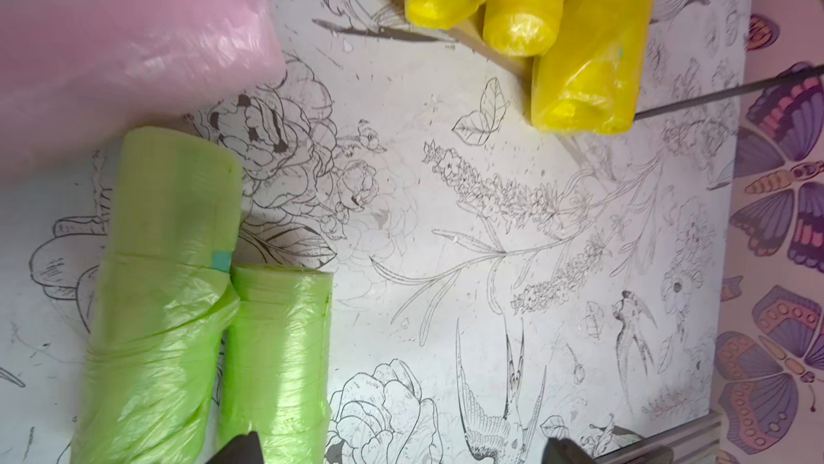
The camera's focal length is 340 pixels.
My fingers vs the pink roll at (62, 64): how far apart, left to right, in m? 0.124 to the left
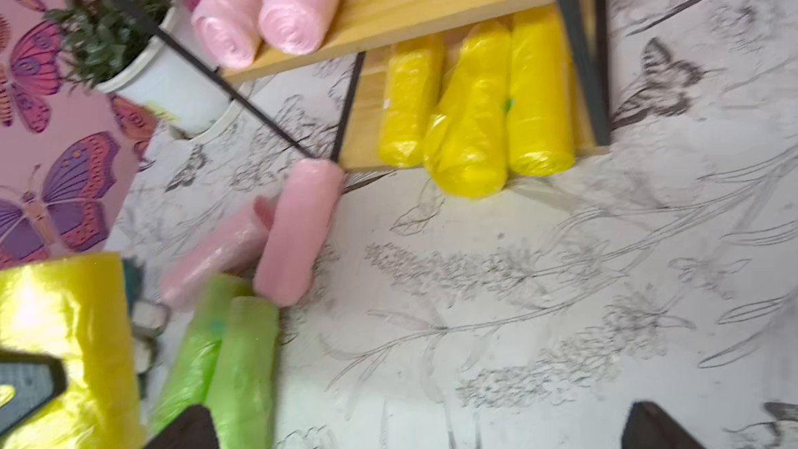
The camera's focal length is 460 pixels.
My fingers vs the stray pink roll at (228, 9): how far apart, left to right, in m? 0.140 to the left
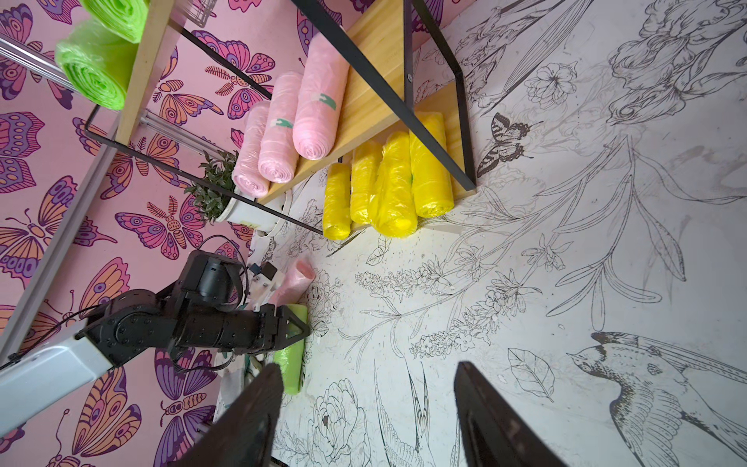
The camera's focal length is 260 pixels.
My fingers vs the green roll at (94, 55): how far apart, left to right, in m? 0.232 to the left
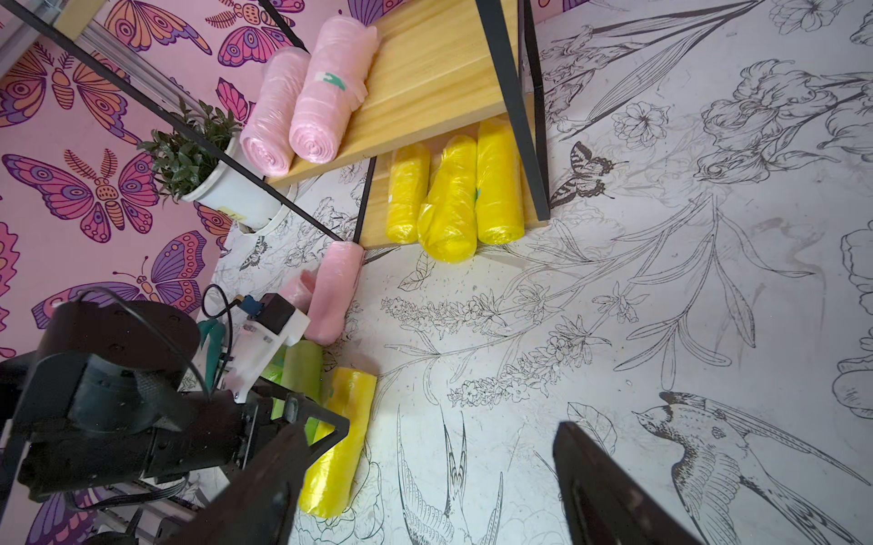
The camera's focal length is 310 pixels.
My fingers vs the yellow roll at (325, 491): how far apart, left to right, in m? 0.109 to the left
